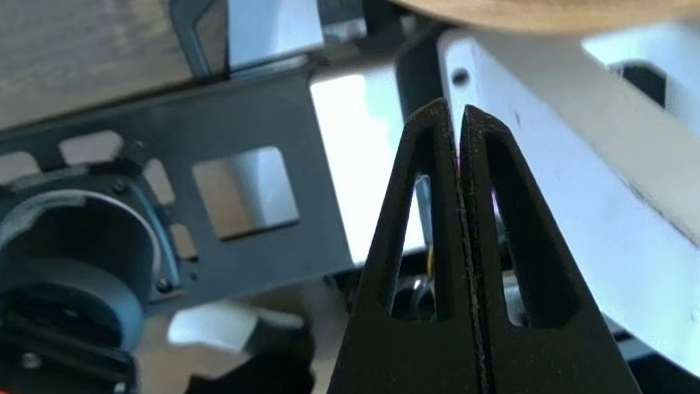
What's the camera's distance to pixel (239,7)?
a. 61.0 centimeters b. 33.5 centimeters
a

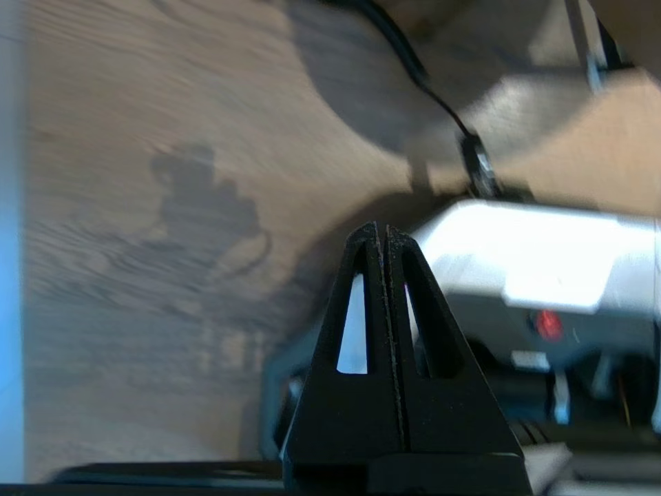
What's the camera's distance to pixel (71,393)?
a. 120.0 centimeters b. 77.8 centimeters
b

